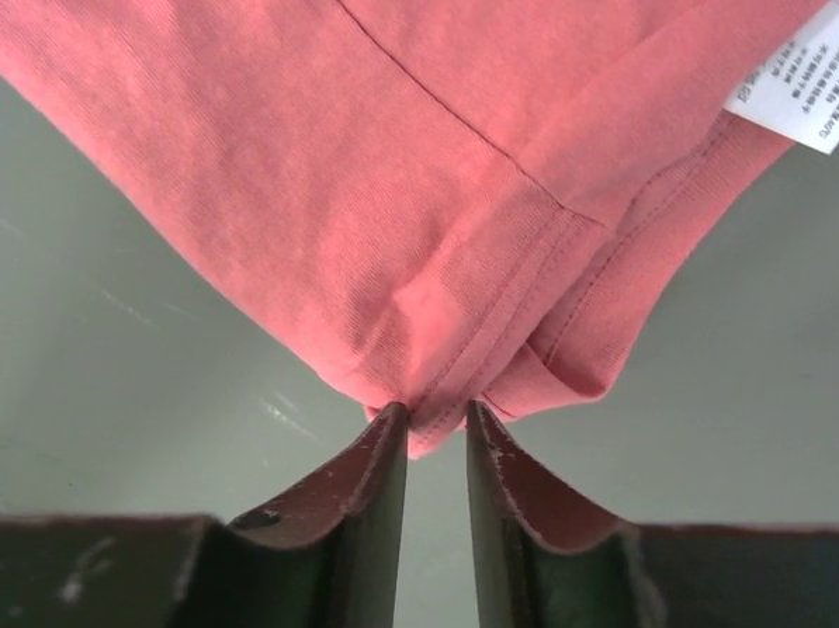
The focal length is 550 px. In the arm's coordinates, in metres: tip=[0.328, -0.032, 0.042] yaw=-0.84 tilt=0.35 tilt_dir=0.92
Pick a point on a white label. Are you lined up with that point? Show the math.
White label: at (822, 73)
Where the gripper would land: (436, 413)
Offset right in the picture: about 0.082 m
Offset up in the picture: about 0.085 m
Picture right, in the arm's axes = (cos(yaw), sin(yaw)) = (cos(-0.84), sin(-0.84)) = (0.667, -0.745)
Picture up, in the arm's axes = (-sin(yaw), cos(yaw)) = (0.745, 0.667)
Move = offset right * picture right + offset up * picture up = 0.082 * (0.667, -0.745) + 0.085 * (0.745, 0.667) = (0.118, -0.004) m
Target = tip + move = (0.328, -0.032) + (0.118, -0.004) = (0.446, -0.036) m
Distance to move = sqrt(0.118^2 + (-0.004)^2) = 0.118 m
Lined up (within 0.02 m)? 0.118 >= 0.02, so no
